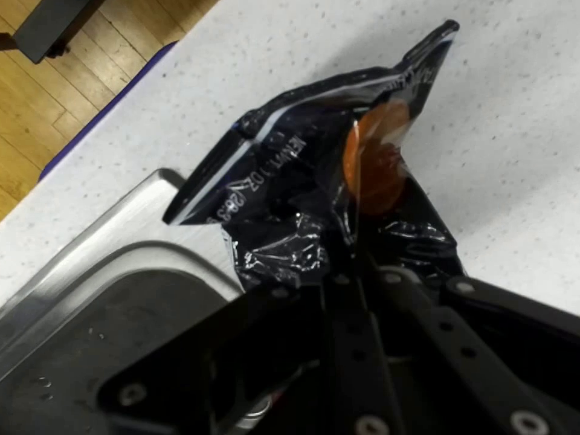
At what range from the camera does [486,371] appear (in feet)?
0.281

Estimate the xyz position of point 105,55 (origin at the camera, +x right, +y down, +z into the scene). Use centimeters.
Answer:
(-44.7, -39.2, 104.5)

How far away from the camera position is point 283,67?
0.249m

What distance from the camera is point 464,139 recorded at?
27.7 cm

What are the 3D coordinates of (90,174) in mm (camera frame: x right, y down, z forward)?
(-121, -26, 263)

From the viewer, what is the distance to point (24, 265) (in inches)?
11.21

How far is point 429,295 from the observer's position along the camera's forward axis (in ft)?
0.424

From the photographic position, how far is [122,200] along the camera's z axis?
0.270 metres

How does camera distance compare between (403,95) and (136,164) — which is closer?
(403,95)

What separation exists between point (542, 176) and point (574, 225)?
4.6cm

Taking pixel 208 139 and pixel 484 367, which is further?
pixel 208 139

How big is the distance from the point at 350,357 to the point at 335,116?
0.078 meters

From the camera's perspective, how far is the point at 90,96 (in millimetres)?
1079

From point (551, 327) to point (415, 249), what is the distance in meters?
0.053

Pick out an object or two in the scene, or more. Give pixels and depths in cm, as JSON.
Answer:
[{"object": "black snack packet", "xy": [302, 173], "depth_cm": 14.5}]

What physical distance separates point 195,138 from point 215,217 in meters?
0.119

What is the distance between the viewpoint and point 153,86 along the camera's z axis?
0.246 meters

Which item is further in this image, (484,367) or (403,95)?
(403,95)
